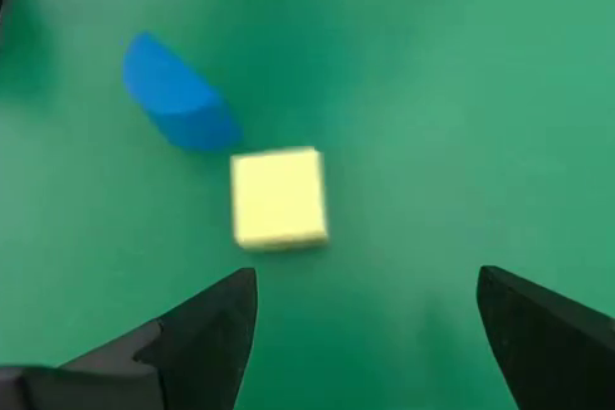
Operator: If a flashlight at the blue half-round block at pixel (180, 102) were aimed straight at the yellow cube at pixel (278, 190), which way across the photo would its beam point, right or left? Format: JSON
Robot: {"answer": "right"}
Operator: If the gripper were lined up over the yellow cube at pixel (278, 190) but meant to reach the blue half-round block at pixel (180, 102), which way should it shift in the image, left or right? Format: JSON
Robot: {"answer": "left"}
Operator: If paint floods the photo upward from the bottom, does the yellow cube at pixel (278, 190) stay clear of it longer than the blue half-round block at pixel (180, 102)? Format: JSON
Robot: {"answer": "no"}
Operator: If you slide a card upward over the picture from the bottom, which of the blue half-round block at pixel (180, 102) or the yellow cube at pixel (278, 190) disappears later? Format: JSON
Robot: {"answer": "the blue half-round block"}
